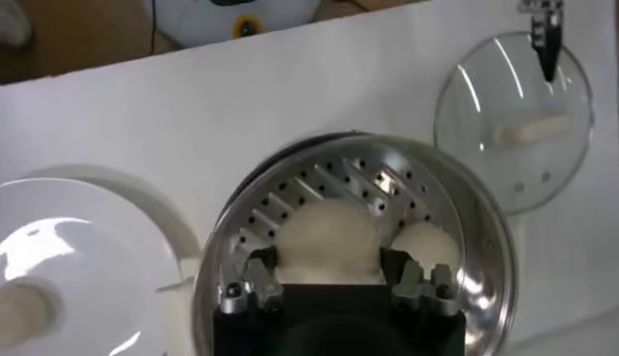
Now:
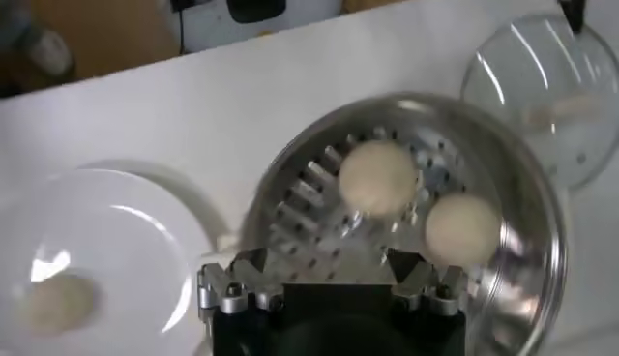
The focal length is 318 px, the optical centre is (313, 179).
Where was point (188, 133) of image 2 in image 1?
[155, 140]
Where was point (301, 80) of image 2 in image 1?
[276, 88]
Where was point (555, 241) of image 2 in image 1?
[512, 277]
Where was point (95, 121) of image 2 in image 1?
[53, 124]
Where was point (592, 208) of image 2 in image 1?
[552, 223]
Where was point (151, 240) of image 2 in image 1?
[116, 249]
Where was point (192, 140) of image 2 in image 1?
[161, 147]
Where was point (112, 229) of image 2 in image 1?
[74, 238]
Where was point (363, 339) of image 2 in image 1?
on the gripper
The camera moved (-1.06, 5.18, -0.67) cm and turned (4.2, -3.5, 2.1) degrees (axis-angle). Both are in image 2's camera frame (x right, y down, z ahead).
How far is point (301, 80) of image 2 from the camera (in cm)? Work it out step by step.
Match in image 1: (276, 88)
Lens distortion: small
With the camera's turn undone = (276, 88) rotated by (-4.2, 3.5, -2.1) degrees = (293, 114)
Shift in y = 114 − 80 = 34 px
Pixels from centre = 114 − 179 = -65 px
Depth = (focal length × move down − pixels from centre × move ahead) / shift = (318 × 5.18 − (-65) × (-0.67)) / 34 = (1647.24 − 43.55) / 34 = 1603.69 / 34 = 47.2 cm
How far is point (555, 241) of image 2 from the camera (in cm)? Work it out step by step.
Match in image 1: (512, 277)
Lens distortion: small
With the camera's turn undone = (512, 277) rotated by (-4.2, 3.5, -2.1) degrees = (550, 300)
Shift in y = 300 − 241 = 59 px
Pixels from centre = 300 − 179 = 121 px
Depth = (focal length × move down − pixels from centre × move ahead) / shift = (318 × 5.18 − 121 × (-0.67)) / 59 = (1647.24 − (-81.07)) / 59 = 1728.31 / 59 = 29.3 cm
